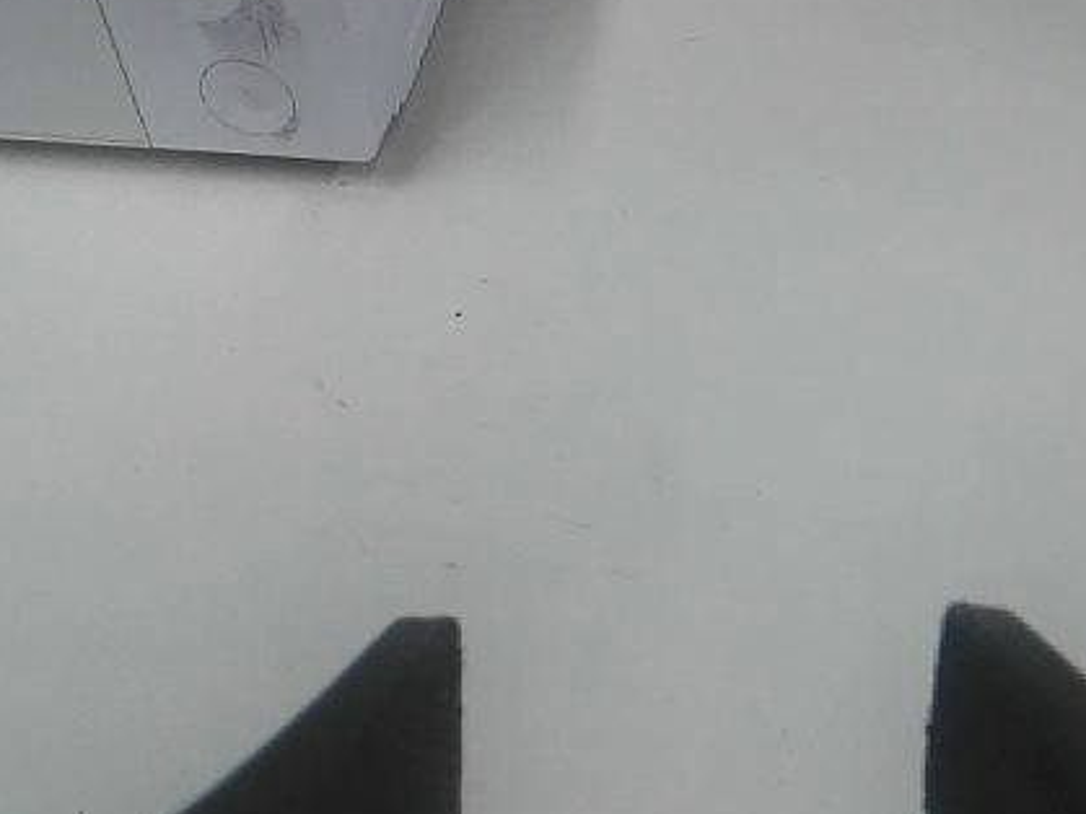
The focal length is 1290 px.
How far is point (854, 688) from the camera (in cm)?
39.8
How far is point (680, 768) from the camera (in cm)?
38.0
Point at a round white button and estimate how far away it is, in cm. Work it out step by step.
Pixel: (247, 94)
Edges: (203, 97), (291, 97)
Size in the image = 291 - 203 = 88 px
Physical size ~ 3.5 cm
Depth = focal length * physical size / size in the image = 1290 * 3.5 / 88 = 51.3 cm
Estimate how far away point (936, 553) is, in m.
0.431
